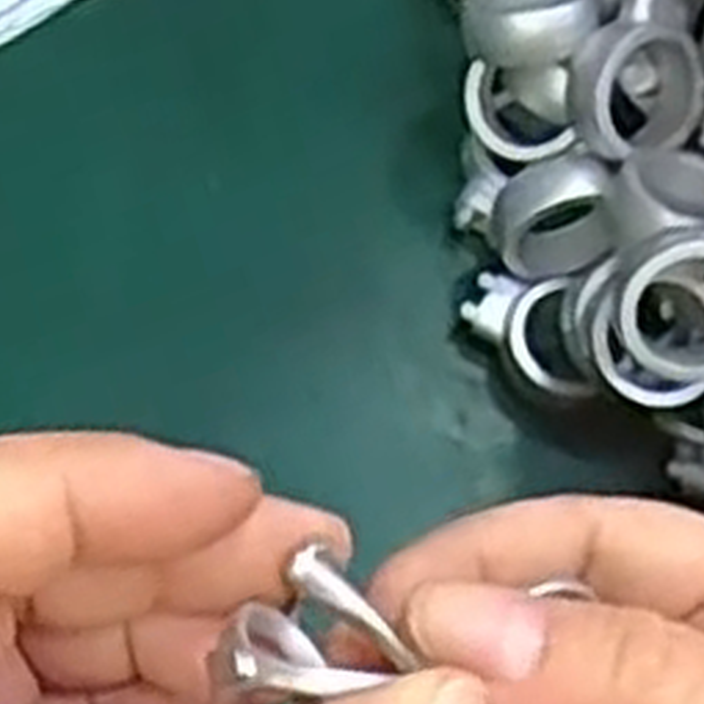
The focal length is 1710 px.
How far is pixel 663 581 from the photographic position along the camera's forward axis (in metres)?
0.224

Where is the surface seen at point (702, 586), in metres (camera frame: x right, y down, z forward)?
(0.045, 0.031, 0.224)

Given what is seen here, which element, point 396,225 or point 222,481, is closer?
point 222,481

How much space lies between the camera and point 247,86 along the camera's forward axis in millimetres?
364

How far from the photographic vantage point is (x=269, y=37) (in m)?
0.368

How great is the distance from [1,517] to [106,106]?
7.75 inches

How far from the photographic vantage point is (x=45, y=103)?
1.174 feet

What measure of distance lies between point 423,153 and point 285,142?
0.028 meters

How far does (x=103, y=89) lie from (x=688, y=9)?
0.117m

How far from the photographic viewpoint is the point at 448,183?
1.168 ft

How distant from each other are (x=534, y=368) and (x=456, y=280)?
2.6 cm

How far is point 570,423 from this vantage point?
338 millimetres

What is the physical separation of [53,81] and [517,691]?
206mm

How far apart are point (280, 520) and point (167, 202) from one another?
16.6 centimetres

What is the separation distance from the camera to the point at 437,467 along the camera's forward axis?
34.4 centimetres

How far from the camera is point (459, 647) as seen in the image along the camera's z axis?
7.79 inches

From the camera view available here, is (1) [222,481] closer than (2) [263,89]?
Yes

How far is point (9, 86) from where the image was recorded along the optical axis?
0.356 metres

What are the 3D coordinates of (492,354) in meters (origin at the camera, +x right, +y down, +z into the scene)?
(0.028, 0.001, 0.344)

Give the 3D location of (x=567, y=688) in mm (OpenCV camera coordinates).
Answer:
(25, 38, 194)
